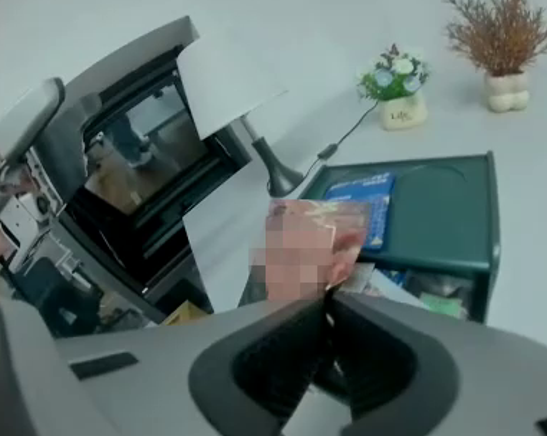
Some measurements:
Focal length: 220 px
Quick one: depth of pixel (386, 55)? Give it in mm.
356 mm.
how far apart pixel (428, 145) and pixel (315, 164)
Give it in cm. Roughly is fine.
28 cm.
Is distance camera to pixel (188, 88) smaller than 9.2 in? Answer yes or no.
No.
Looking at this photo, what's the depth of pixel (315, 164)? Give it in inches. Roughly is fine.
21 in.
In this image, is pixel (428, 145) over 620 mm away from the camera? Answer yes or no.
No.
